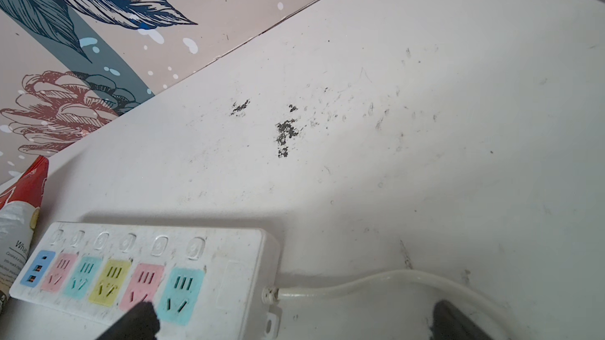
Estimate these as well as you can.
the power strip at pixel (94, 268) z distance from camera: 26 centimeters
the power strip at pixel (94, 268) sideways correction: 18 centimeters to the left
